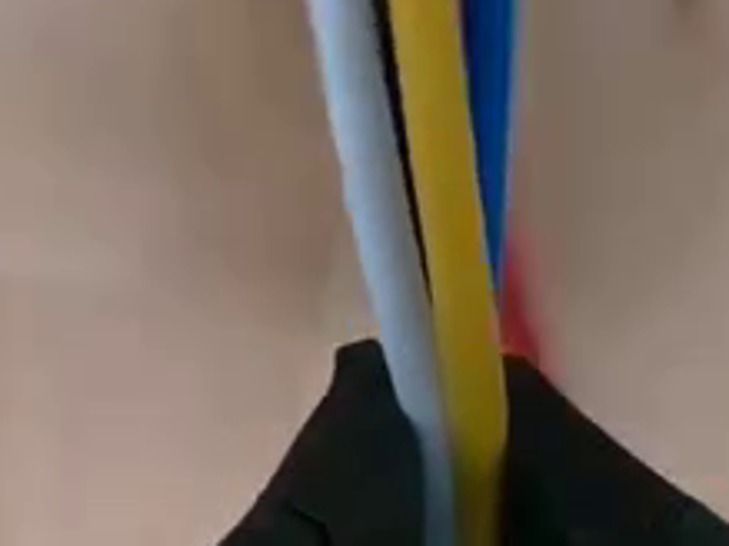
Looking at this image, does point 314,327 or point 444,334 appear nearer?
point 444,334

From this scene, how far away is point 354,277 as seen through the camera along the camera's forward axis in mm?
116

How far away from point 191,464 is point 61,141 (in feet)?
0.133

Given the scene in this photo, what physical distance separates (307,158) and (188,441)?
3.7cm

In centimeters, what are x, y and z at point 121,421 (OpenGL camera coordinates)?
(-2.7, -1.7, -12.2)

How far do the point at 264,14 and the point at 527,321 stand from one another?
1.72 inches

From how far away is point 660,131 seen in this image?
0.362 feet

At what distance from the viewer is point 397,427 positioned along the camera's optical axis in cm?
8.9

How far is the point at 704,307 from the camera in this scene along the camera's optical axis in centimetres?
11.9

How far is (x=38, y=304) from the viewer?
4.57 inches

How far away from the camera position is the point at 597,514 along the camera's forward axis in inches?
2.91

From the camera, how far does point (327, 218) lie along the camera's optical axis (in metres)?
0.113

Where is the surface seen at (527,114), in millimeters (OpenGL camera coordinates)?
(17, 16, -109)

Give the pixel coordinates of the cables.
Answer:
[414,21]

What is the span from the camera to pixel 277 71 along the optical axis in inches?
4.19

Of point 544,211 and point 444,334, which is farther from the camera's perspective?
point 544,211
